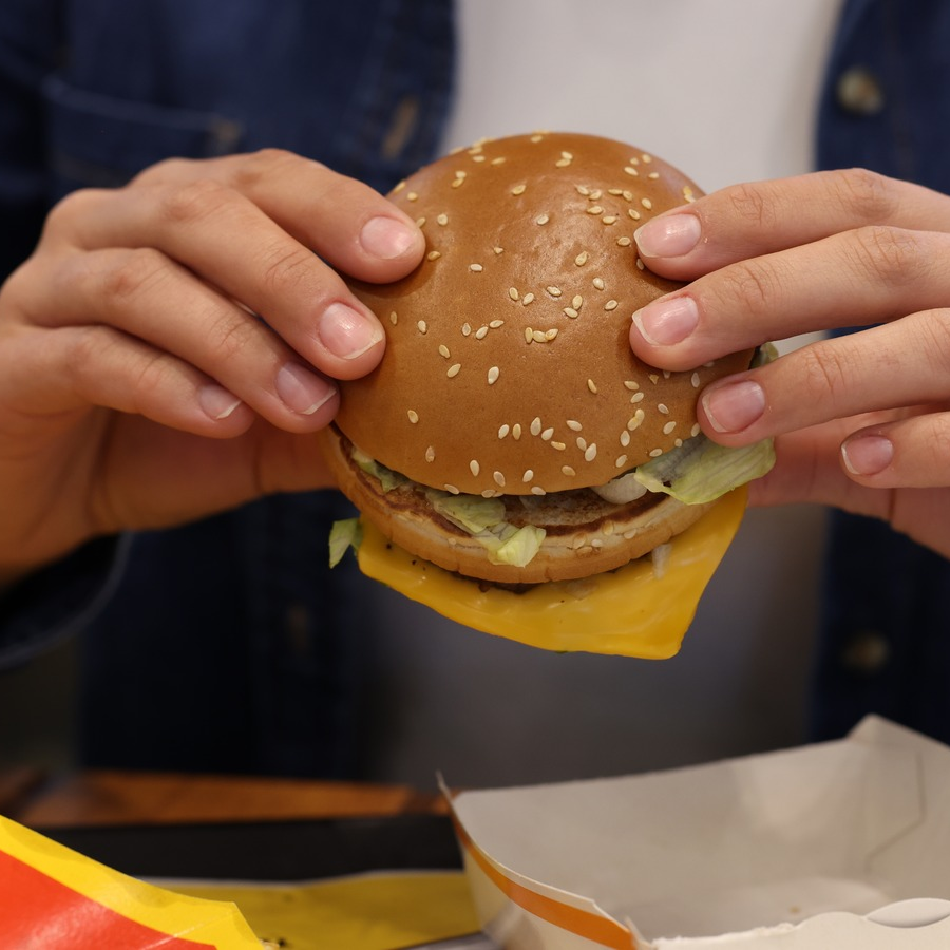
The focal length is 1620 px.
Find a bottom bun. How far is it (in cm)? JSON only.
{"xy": [574, 606], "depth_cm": 35.3}
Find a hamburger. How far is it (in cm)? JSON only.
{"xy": [536, 406], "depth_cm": 33.2}
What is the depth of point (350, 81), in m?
0.487
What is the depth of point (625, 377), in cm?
33.1
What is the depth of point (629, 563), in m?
0.363
